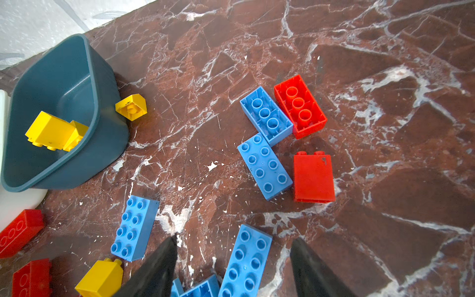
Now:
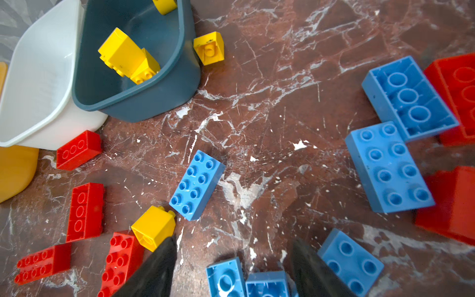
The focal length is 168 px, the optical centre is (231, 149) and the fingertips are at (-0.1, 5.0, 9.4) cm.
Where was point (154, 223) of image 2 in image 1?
[98, 276]
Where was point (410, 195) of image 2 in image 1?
[276, 181]
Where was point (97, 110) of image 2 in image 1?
[29, 187]
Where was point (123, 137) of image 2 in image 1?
[66, 204]
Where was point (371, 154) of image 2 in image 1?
[250, 159]
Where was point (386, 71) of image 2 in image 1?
[250, 98]
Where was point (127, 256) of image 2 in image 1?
out of view
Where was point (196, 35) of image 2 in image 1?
[120, 99]
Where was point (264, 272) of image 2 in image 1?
[201, 282]
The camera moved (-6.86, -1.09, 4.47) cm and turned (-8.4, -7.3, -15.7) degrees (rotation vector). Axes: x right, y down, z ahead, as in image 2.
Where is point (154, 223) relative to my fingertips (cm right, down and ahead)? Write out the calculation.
In image 1: (98, 276)
Lens distortion: small
Corrected for the turn = (98, 276) rotated by (8.4, 7.3, 15.7) degrees = (117, 202)
Parallax in x = 117 - 154 = -37 px
Pixels from centre = 117 - 231 = -114 px
Depth = (focal length · move right - pixels from centre · move ahead) / parallax = (168 · (-6.86) - (-114) · 4.47) / (-37) = (-1152.48 - (-509.58)) / (-37) = -642.9 / (-37) = 17.4 cm
Right of the camera ≈ -7.9 cm
Down from the camera ≈ 7.1 cm
From the fingertips = (right, down, depth) - fingertips = (-7.9, 7.1, 17.4) - (-0.1, 5.0, 9.4) = (-7.8, 2.1, 8.0) cm
Would the fingertips close on that exact spot? no
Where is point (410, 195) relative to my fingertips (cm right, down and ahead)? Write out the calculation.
In image 1: (276, 181)
Lens distortion: small
Corrected for the turn = (276, 181) rotated by (8.4, 7.3, 15.7) degrees = (291, 171)
Parallax in x = 291 - 410 = -119 px
Pixels from centre = 291 - 231 = 60 px
Depth = (focal length · move right - pixels from centre · move ahead) / parallax = (168 · (-6.86) - 60 · 4.47) / (-119) = (-1152.48 - 268.2) / (-119) = -1420.68 / (-119) = 11.9 cm
Right of the camera ≈ 12.8 cm
Down from the camera ≈ 3.0 cm
From the fingertips = (right, down, depth) - fingertips = (12.8, 3.0, 11.9) - (-0.1, 5.0, 9.4) = (12.9, -2.0, 2.5) cm
Would the fingertips close on that exact spot? no
